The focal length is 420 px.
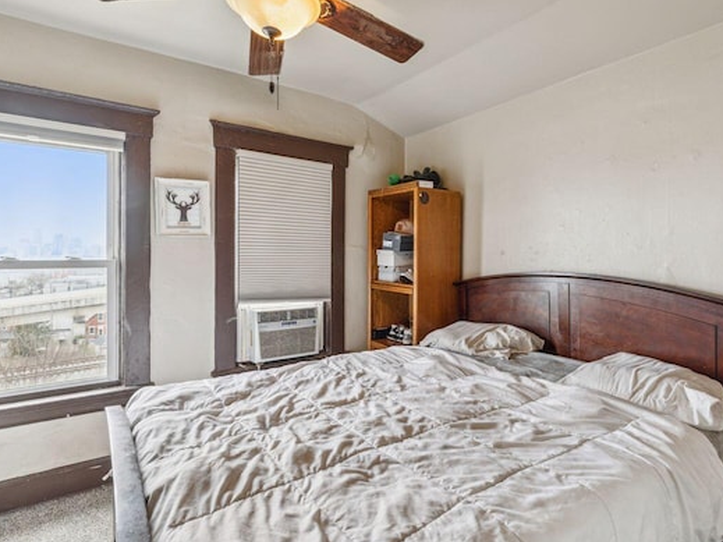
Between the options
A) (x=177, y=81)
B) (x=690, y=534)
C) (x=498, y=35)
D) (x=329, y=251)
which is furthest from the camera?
(x=329, y=251)

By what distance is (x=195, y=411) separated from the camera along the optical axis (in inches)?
64.7

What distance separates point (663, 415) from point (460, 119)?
8.28ft

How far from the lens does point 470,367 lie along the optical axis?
7.16ft

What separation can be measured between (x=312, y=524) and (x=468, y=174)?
283cm

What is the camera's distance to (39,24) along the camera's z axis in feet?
7.94

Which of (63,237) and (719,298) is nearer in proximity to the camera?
(719,298)

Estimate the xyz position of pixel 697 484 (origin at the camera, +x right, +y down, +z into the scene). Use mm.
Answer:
(1039, 659, 1238)

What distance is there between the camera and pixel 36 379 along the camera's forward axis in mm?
2540

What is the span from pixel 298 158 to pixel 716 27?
2.55 m

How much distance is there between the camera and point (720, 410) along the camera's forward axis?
58.6 inches

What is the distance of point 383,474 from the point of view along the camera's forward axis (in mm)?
1160

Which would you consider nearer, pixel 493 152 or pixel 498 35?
pixel 498 35

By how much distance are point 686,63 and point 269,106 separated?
255 cm

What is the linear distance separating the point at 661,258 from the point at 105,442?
3308mm

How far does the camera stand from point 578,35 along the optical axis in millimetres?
2202

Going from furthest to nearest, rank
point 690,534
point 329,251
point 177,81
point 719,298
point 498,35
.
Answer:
point 329,251
point 177,81
point 498,35
point 719,298
point 690,534

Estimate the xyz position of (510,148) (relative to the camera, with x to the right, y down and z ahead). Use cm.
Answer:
(106, -87, 293)

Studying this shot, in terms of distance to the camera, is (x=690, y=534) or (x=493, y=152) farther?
(x=493, y=152)

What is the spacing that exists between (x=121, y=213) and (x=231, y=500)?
2190 mm

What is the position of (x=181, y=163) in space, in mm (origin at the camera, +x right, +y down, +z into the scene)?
(-1160, -697, 2822)

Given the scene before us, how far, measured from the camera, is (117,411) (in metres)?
1.72

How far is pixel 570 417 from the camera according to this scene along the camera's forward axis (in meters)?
1.50
